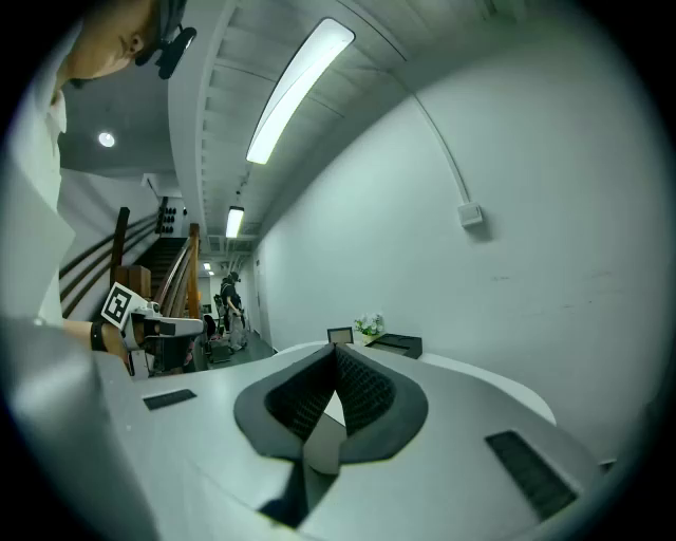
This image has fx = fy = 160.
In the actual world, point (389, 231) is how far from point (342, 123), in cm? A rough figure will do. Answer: 105 centimetres.
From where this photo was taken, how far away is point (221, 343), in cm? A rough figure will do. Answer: 254 centimetres.
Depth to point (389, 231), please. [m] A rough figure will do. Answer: 0.82 metres.
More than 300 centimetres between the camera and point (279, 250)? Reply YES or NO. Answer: NO.
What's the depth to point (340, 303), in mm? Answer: 1155 millimetres.
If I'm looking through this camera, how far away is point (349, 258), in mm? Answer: 1067 millimetres.
